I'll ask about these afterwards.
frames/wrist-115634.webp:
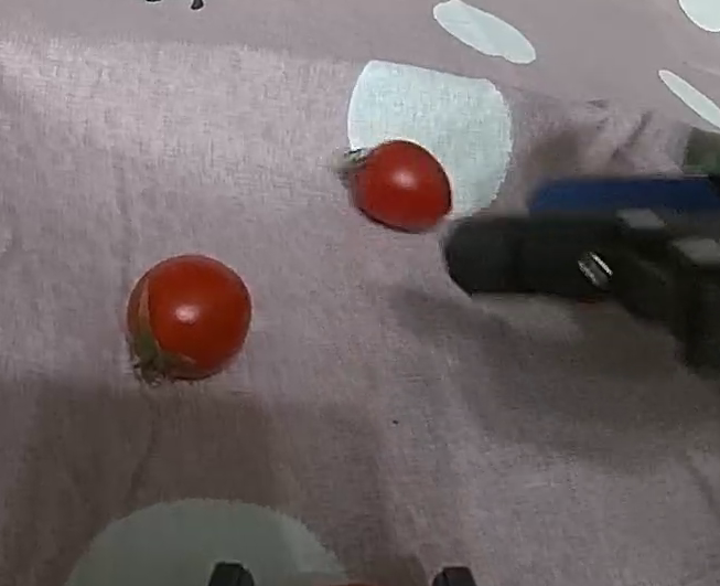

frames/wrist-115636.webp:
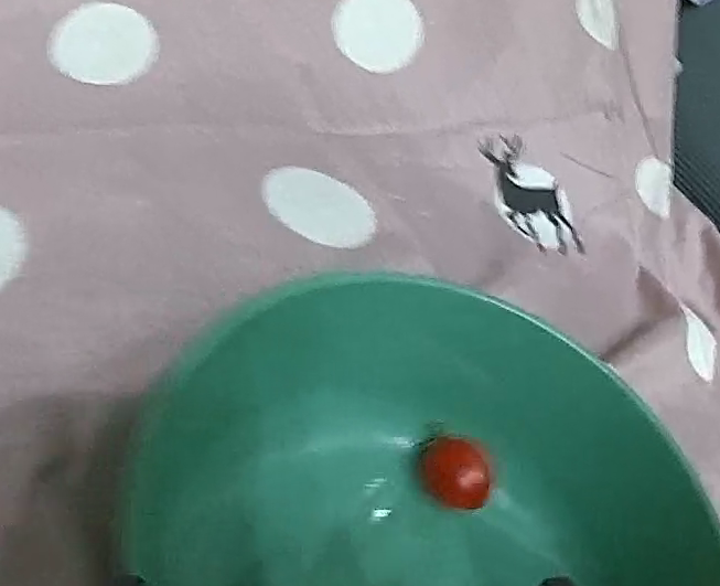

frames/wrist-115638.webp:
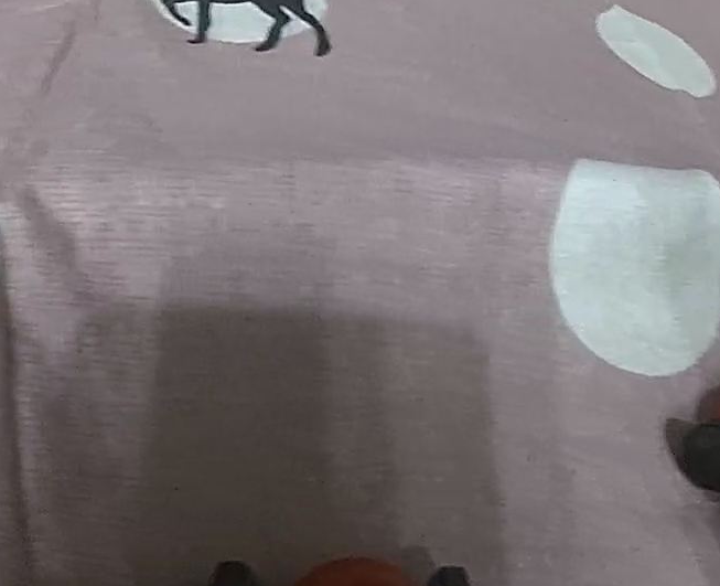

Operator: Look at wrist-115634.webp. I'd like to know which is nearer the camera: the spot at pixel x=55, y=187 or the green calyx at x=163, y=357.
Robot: the green calyx at x=163, y=357
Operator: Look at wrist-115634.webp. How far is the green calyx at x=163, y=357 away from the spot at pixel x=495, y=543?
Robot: roughly 8.7 centimetres
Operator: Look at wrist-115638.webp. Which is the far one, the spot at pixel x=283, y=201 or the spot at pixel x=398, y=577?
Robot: the spot at pixel x=283, y=201
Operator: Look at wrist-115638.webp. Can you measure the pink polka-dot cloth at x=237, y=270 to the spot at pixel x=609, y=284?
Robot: roughly 9.6 centimetres
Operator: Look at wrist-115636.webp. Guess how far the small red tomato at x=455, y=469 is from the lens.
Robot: roughly 25.6 centimetres
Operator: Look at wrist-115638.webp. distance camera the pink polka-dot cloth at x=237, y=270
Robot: roughly 14.3 centimetres
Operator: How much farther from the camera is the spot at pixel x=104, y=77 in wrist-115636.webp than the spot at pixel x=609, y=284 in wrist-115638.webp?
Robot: 22.0 centimetres
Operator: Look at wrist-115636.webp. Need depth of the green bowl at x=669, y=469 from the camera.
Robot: roughly 23.4 centimetres
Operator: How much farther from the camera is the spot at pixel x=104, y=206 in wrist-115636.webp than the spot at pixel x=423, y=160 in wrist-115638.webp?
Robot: 16.4 centimetres
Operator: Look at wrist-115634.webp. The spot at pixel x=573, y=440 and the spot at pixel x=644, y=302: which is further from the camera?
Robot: the spot at pixel x=573, y=440
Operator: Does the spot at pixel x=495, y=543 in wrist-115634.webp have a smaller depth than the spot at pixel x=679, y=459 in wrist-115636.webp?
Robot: yes
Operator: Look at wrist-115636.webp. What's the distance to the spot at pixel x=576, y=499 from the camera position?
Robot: roughly 26.3 centimetres
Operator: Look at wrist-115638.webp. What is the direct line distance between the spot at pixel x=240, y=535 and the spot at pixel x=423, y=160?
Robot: roughly 9.4 centimetres
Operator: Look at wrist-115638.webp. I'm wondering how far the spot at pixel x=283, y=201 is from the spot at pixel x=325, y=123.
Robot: roughly 6.1 centimetres
